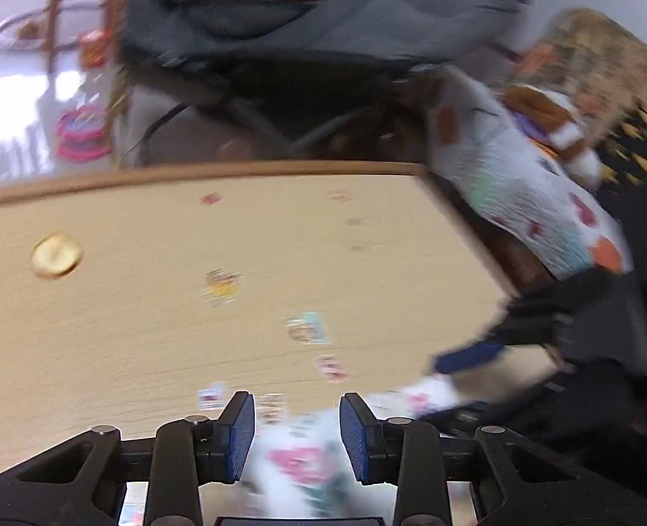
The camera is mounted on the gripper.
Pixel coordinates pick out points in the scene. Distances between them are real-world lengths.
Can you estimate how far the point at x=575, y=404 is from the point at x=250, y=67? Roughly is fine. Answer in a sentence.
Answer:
The distance is about 66 cm.
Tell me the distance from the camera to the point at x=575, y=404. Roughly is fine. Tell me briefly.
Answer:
Depth: 16 cm.
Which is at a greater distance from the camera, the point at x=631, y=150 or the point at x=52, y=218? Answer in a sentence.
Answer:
The point at x=631, y=150 is deeper.
